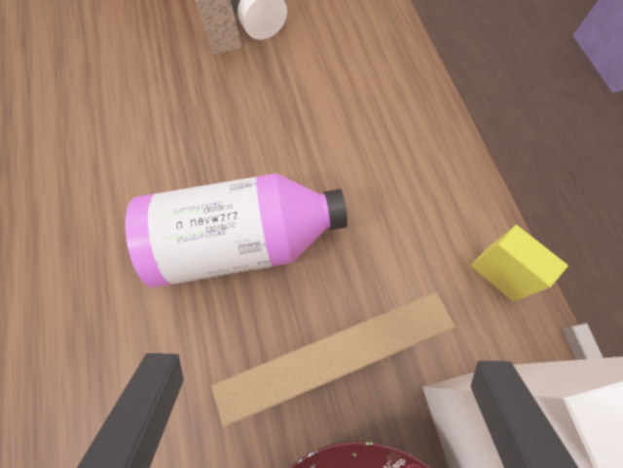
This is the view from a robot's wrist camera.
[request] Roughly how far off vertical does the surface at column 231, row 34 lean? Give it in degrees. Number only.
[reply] 0
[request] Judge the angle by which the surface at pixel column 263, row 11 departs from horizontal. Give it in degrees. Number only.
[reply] 90
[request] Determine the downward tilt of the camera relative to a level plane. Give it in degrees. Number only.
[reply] 69
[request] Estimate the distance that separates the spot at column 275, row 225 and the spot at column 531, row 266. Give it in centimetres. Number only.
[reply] 17
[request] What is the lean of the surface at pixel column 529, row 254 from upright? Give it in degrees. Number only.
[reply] 90
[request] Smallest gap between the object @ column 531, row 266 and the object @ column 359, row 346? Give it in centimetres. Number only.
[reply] 7
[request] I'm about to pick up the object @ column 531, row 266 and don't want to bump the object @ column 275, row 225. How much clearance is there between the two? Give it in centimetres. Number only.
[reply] 10
